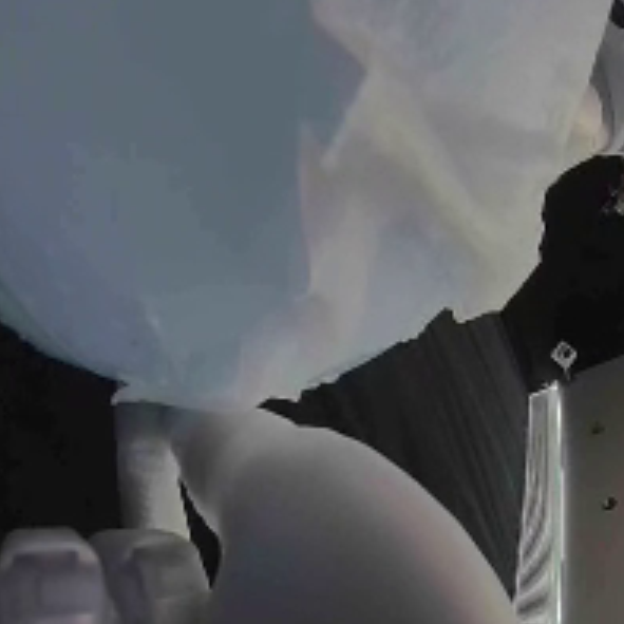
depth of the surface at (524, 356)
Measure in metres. Approx. 2.531 m
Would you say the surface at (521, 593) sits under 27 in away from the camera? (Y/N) N
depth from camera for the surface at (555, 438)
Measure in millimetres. Approx. 2122 mm
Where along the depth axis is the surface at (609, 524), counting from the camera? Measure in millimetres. Approx. 1535 mm
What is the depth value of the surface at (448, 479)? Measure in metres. Approx. 1.347 m
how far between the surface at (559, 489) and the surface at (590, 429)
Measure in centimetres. Approx. 37.0 cm
